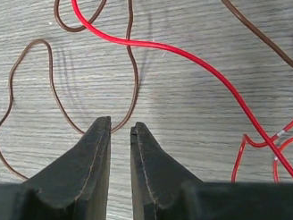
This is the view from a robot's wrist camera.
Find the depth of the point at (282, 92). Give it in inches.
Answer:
6.1
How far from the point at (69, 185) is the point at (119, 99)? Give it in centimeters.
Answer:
11.7
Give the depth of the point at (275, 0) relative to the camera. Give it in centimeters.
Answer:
14.9
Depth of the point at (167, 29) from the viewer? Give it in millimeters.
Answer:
174
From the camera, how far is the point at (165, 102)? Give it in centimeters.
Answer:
18.2
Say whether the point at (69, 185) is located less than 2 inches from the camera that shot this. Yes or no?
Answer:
No
